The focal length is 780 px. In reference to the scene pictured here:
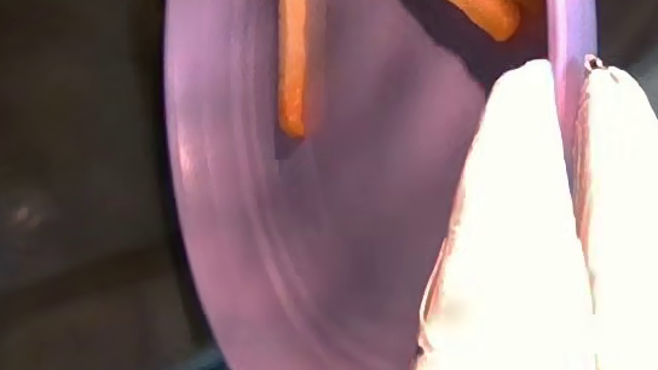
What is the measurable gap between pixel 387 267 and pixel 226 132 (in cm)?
7.0

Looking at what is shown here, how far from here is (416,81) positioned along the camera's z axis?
0.603ft

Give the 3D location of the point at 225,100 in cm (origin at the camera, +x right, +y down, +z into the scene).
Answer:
(-2.9, -2.5, 23.7)

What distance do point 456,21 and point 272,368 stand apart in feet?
0.324

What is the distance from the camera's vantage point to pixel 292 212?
0.733ft

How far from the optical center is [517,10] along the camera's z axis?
0.151 meters

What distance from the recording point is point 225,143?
236mm

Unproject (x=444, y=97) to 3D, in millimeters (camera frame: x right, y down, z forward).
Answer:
(27, -20, 176)

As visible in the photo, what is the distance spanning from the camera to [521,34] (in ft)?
0.502

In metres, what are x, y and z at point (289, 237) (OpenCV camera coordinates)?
(-0.009, 0.014, 0.223)

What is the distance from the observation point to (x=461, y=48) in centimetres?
17.0

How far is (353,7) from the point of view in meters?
0.204

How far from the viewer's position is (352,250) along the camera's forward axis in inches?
8.06

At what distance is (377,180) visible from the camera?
0.647 ft
